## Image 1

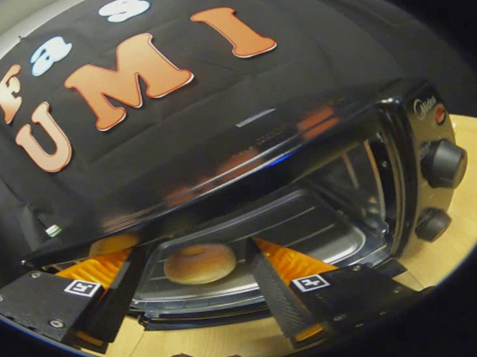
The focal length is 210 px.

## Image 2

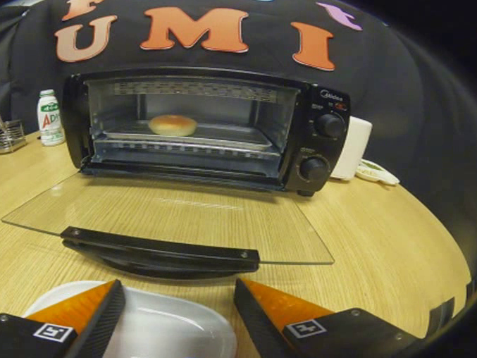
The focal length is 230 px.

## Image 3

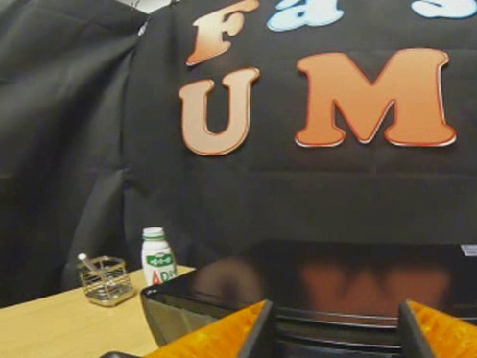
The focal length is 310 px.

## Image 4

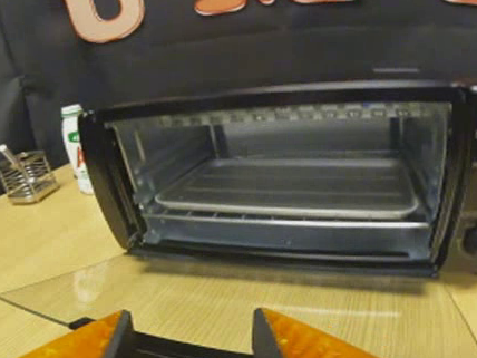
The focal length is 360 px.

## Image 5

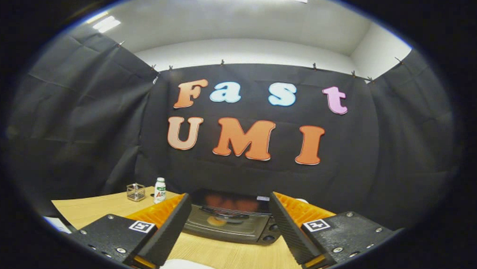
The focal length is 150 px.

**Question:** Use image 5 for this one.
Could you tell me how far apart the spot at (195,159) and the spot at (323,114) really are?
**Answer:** 1003 millimeters.

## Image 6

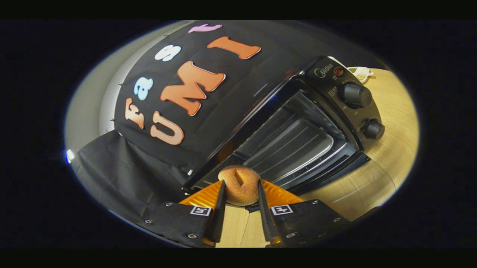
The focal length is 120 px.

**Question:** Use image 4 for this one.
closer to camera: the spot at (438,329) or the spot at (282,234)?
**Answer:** The spot at (438,329).

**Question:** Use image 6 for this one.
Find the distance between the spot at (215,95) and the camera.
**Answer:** 707 millimeters.

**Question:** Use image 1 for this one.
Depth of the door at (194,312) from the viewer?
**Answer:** 183 millimeters.

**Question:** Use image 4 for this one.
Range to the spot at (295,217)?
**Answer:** 319 millimeters.

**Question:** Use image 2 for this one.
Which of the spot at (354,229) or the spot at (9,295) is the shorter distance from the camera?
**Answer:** The spot at (9,295).

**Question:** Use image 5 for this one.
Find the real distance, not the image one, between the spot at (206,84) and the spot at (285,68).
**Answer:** 675 millimeters.

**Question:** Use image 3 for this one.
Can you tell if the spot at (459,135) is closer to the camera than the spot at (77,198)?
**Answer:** Yes.

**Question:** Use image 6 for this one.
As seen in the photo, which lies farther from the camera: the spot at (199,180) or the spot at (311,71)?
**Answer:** The spot at (199,180).

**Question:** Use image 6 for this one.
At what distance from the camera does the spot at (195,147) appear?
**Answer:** 974 millimeters.

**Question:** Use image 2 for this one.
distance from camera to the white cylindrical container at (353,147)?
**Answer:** 413 millimeters.

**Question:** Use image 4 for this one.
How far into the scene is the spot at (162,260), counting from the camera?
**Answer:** 386 millimeters.

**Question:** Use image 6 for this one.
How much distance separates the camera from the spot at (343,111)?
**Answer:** 105 millimeters.

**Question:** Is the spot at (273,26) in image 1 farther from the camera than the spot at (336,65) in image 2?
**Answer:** No.

